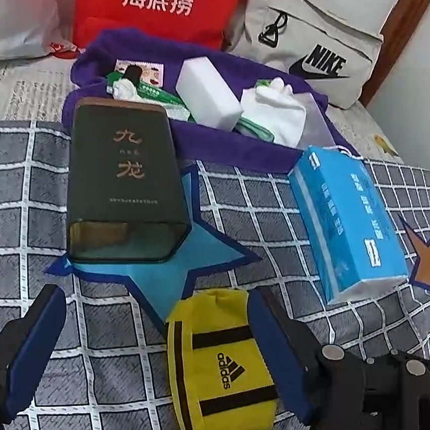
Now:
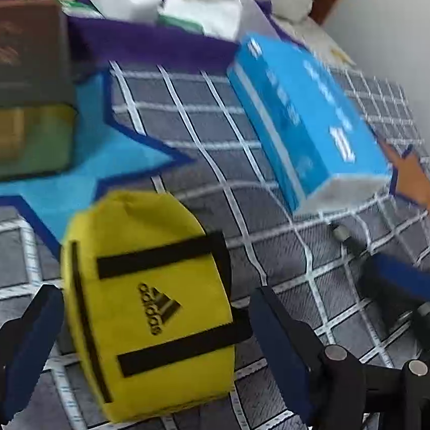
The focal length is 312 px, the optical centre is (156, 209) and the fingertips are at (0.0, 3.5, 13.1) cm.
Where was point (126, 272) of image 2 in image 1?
[210, 345]
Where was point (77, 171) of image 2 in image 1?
[173, 261]
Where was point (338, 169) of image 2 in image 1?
[366, 274]
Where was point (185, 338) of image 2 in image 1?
[245, 392]
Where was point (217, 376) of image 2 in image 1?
[261, 419]
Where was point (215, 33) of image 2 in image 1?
[283, 139]
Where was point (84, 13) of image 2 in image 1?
[175, 110]
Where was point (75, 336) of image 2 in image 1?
[172, 387]
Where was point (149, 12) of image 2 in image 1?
[233, 121]
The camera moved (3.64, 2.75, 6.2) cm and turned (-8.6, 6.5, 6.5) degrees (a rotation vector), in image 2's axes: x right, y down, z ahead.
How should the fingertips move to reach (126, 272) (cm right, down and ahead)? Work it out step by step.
In image 1: (210, 345)
Lens distortion: too large to triangulate
Depth by eye: about 14.4 cm
Right of the camera = (x - centre x) * depth / focal length = (126 - 156) * 14.4 / 312 = -1.4 cm
Down from the camera = (y - centre y) * depth / focal length = (272 - 209) * 14.4 / 312 = 2.9 cm
Offset = (right, down, depth) - fingertips = (-1.4, 2.9, 14.4) - (0.0, 3.5, 13.1) = (-1.4, -0.6, 1.3) cm
Would the fingertips close on that exact spot? maybe
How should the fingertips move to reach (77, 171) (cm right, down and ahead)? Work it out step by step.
In image 1: (173, 261)
Lens distortion: small
Corrected for the turn = (173, 261) rotated by (8.6, -6.5, -6.5) degrees = (141, 214)
Parallax in x = 141 - 77 = 64 px
Pixels from centre = 141 - 156 = -15 px
Depth = (focal length * move right - pixels from centre * move ahead) / parallax = (312 * 3.64 - (-15) * 6.2) / 64 = (1135.68 - (-93)) / 64 = 1228.68 / 64 = 19.2 cm
Right of the camera: about -5.0 cm
Down from the camera: about -2.4 cm
Offset = (right, down, depth) - fingertips = (-5.0, -2.4, 19.2) - (0.0, 3.5, 13.1) = (-5.0, -5.9, 6.1) cm
Would the fingertips close on that exact spot? no
